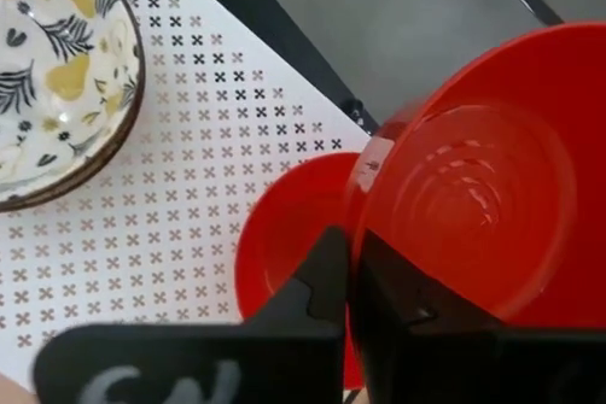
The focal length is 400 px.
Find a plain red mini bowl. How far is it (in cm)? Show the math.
Position in the image: (297, 209)
Opposite edges: (236, 278), (355, 153)
Apparent size = √((355 - 236)² + (278 - 153)²) = 173 px
Actual size ≈ 9.3 cm
Distance = focal length × actual size / apparent size = 400 × 9.3 / 173 = 21.5 cm
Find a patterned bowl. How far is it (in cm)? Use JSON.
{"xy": [34, 65], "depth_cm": 19.3}
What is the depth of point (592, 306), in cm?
15.1
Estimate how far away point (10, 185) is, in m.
0.166
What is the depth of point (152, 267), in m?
0.231
